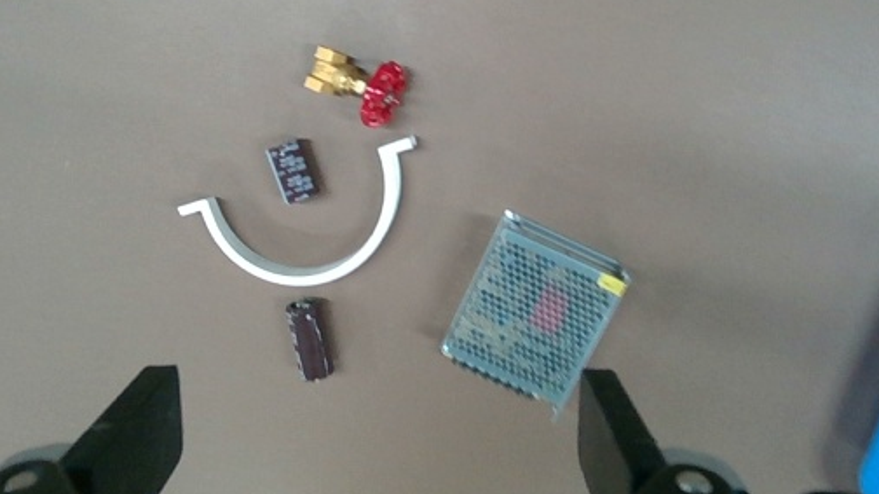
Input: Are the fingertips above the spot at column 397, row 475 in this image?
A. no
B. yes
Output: B.
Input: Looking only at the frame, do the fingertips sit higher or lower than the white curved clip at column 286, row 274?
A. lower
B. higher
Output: A.
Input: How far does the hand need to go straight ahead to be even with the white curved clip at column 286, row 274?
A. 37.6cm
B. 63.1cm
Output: A.
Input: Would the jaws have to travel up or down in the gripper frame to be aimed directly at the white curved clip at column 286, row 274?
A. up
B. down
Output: B.
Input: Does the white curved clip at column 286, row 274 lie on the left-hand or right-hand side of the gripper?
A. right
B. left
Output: B.
